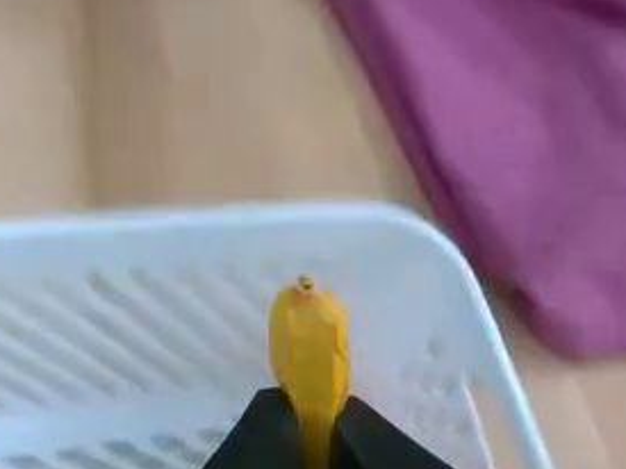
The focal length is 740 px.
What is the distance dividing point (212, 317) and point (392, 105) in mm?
167

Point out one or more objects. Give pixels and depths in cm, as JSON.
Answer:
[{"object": "yellow lemon", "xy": [308, 356], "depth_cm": 10.4}]

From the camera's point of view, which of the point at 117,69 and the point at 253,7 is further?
the point at 253,7

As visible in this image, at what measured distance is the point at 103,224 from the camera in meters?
0.165

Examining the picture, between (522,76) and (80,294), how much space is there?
243 millimetres

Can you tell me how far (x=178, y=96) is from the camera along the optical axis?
0.315 metres

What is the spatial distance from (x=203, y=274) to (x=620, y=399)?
17.1 cm

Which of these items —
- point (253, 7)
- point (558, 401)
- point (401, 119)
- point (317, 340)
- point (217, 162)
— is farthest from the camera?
point (253, 7)

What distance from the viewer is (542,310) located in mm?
271

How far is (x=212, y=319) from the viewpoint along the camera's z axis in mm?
201

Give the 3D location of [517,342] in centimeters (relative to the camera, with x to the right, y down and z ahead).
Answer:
(7.5, 4.0, 27.9)

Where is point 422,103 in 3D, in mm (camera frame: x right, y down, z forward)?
(46, -55, 328)

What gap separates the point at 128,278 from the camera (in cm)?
17.9

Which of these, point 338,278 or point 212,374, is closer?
point 338,278

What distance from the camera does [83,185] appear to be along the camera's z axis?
27.7 cm

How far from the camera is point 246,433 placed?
89mm

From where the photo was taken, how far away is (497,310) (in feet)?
0.935

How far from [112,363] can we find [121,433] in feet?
0.093
